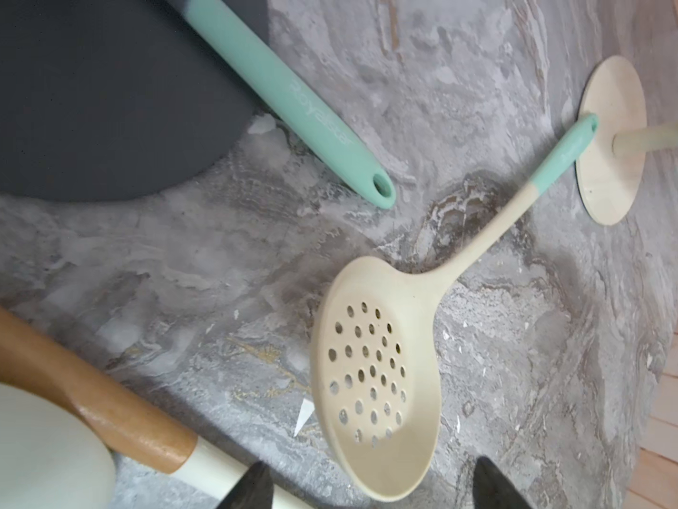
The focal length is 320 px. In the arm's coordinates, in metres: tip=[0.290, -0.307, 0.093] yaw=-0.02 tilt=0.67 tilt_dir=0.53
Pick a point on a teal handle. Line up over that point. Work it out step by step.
Teal handle: pixel (281, 88)
Spot straight below the gripper: (286, 382)
Offset right in the image: about -0.003 m
Offset up in the image: about 0.120 m
Image right, in the arm's axes = (cos(yaw), sin(yaw)) = (cos(-0.02), sin(-0.02)) = (1.000, -0.020)
Image up, in the arm's axes = (-sin(yaw), cos(yaw)) = (0.020, 1.000)
Move = offset right * image right + offset up * image up = -0.003 * (1.000, -0.020) + 0.120 * (0.020, 1.000) = (-0.001, 0.120) m
Target = tip + move = (0.290, -0.307) + (-0.001, 0.120) = (0.289, -0.187) m
Distance to move = sqrt((-0.001)^2 + 0.120^2) = 0.120 m
Lined up before the move (within 0.02 m)? 0.120 >= 0.02, so no
